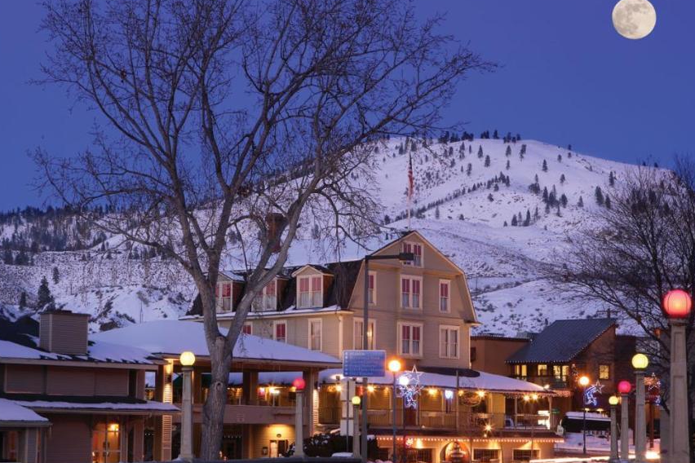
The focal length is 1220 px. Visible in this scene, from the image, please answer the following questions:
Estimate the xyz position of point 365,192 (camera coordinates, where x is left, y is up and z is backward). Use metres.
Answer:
(-0.48, 1.08, -34.16)

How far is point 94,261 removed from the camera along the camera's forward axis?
33.8m

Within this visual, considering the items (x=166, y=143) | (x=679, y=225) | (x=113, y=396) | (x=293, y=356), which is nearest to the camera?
(x=166, y=143)

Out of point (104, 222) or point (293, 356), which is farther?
point (293, 356)

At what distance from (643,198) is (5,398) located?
27.9 m

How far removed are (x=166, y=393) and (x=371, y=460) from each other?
37.4 ft

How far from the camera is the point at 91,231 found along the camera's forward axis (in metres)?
34.2

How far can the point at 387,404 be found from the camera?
76996 mm

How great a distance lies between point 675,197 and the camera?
48.6 metres

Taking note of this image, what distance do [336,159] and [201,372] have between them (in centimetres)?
3687

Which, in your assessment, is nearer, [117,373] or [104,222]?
[104,222]

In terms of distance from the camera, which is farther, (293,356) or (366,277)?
(293,356)

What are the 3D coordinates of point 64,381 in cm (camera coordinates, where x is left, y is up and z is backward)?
(1291, -687, -5531)

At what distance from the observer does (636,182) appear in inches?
2105

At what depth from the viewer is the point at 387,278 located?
79921 mm

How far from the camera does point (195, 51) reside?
3342cm

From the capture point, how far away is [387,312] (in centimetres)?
8000

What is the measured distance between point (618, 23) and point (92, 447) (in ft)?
98.8

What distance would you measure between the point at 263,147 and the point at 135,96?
12.6ft

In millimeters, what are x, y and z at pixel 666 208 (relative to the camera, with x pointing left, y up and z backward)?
(-12180, 883, -47574)

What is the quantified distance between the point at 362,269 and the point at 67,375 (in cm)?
2501

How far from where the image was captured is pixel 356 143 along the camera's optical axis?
33859mm

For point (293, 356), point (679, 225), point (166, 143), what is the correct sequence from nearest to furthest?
point (166, 143)
point (679, 225)
point (293, 356)
